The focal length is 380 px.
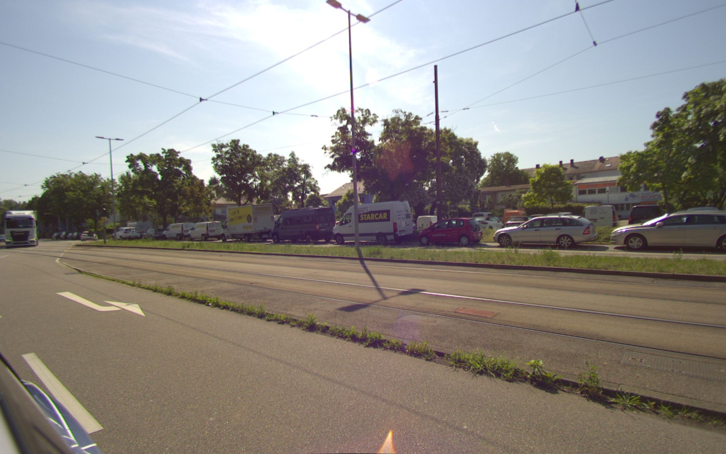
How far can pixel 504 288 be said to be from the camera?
783 centimetres

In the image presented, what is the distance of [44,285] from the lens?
37.1ft

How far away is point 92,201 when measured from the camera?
69627mm

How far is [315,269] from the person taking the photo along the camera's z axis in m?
12.4

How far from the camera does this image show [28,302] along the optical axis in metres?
8.37

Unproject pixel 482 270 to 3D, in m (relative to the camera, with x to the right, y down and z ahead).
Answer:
(3.45, 1.20, 10.42)

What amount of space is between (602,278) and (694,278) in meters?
1.65

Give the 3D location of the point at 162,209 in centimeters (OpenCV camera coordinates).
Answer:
(-2804, -227, 5440)

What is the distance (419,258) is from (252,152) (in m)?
28.1

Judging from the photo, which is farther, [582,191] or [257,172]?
[582,191]

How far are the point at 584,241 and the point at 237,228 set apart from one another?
2709cm

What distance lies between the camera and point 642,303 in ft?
19.9

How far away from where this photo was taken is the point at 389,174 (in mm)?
25368

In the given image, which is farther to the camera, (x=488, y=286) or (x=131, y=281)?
(x=131, y=281)

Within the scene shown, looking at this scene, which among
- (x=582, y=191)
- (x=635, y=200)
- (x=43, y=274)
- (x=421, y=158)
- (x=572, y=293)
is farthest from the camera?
(x=582, y=191)

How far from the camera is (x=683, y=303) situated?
19.6 ft

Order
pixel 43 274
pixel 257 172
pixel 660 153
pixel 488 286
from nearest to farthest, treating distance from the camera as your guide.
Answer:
pixel 488 286
pixel 43 274
pixel 257 172
pixel 660 153

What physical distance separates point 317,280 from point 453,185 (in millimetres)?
40026

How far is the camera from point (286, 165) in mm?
32520

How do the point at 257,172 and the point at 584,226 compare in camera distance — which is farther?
the point at 257,172

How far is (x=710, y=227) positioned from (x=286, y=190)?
27031 mm

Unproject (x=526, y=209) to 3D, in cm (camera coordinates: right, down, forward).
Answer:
(2188, -202, 4864)

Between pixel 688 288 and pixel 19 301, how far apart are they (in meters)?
14.0
